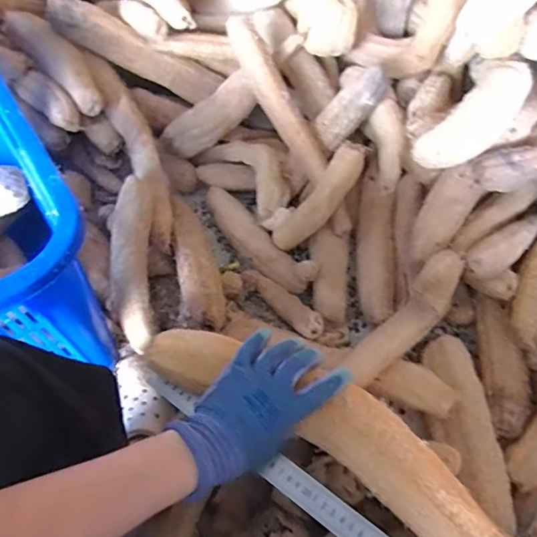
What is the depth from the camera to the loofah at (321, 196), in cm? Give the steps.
Edges: (363, 146), (280, 249)
Real size parallel to the image plane ≈ 24.4 cm
Size in the image = √((363 - 280)² + (249 - 146)²) = 132 px
Focal length ≈ 480 px
Depth = focal length × real size / size in the image = 480 × 24.4 / 132 = 88.7 cm
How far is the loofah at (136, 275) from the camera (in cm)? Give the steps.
Edges: (132, 175), (137, 353)
Real size parallel to the image plane ≈ 31.6 cm
Size in the image = √((137 - 132)² + (353 - 175)²) = 178 px
Depth = focal length × real size / size in the image = 480 × 31.6 / 178 = 85.2 cm
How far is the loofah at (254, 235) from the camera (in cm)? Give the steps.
Edges: (206, 195), (312, 281)
Real size parallel to the image plane ≈ 27.1 cm
Size in the image = √((312 - 206)² + (281 - 195)²) = 136 px
Depth = focal length × real size / size in the image = 480 × 27.1 / 136 = 95.6 cm
